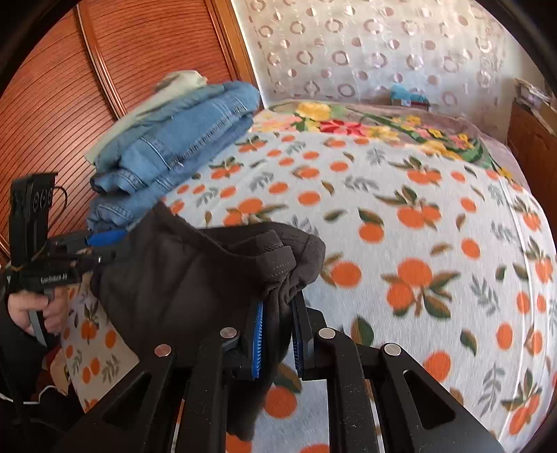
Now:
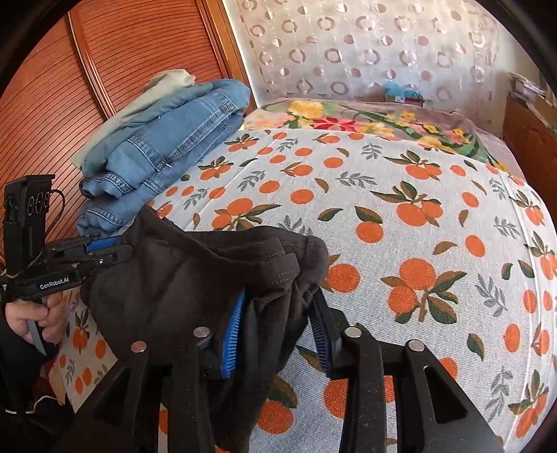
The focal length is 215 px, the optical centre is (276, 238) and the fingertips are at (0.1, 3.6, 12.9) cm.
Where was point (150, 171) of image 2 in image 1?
[163, 169]
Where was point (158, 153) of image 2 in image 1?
[171, 151]
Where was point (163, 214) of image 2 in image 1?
[175, 211]
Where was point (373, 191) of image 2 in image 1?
[376, 195]
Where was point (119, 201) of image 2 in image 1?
[132, 197]
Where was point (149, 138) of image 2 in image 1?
[162, 137]
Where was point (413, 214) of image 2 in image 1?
[412, 217]
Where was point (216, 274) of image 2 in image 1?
[222, 269]
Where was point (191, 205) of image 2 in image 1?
[203, 203]
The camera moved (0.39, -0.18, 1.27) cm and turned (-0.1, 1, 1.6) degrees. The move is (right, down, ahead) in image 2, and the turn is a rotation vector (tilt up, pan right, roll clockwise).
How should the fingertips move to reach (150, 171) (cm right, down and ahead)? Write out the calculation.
Same point in image 1: (163, 169)
Lens distortion: too large to triangulate
Estimated depth ≈ 23.5 cm
Right of the camera ≈ -16.4 cm
Down from the camera ≈ -8.7 cm
From the fingertips = (right, down, depth) − fingertips = (-16.4, -8.7, 23.5) − (0.1, 3.6, 12.9) = (-16.5, -12.3, 10.6) cm
Would closing now pinch that exact spot? no
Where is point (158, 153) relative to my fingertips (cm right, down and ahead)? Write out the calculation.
Same point in image 1: (171, 151)
Lens distortion: too large to triangulate
Estimated depth ≈ 22.9 cm
Right of the camera ≈ -15.1 cm
Down from the camera ≈ -10.9 cm
From the fingertips = (right, down, depth) − fingertips = (-15.1, -10.9, 22.9) − (0.1, 3.6, 12.9) = (-15.2, -14.5, 10.0) cm
Would closing now pinch that exact spot? no
